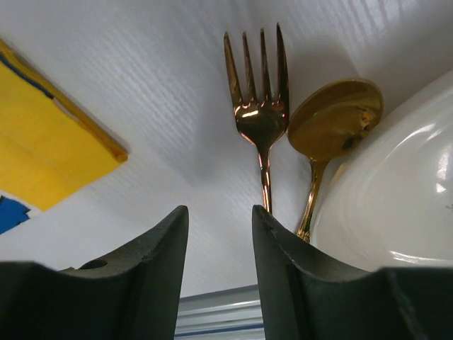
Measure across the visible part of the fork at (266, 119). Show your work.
True size ≈ 2.3 cm
Endpoints: (236, 124), (288, 116)
Size in pixels = sqrt((288 - 236)^2 + (124 - 116)^2) = 53 px
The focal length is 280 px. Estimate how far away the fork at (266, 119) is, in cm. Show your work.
Depth = focal length * true size / size in pixels = 280 * 2.3 / 53 = 12.2 cm
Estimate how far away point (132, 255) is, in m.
0.082
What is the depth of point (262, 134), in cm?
12.5
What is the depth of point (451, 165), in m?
0.129
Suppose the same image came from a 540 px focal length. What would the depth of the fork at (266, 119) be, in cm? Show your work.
Depth = focal length * true size / size in pixels = 540 * 2.3 / 53 = 23.4 cm
